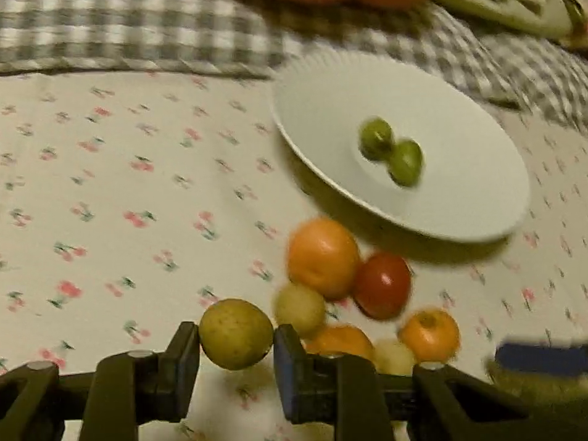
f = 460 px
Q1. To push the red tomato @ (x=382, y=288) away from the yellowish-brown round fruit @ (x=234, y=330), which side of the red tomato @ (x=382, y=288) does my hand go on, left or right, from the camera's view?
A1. left

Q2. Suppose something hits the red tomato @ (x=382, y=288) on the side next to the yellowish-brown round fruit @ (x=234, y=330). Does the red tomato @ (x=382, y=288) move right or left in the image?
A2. right

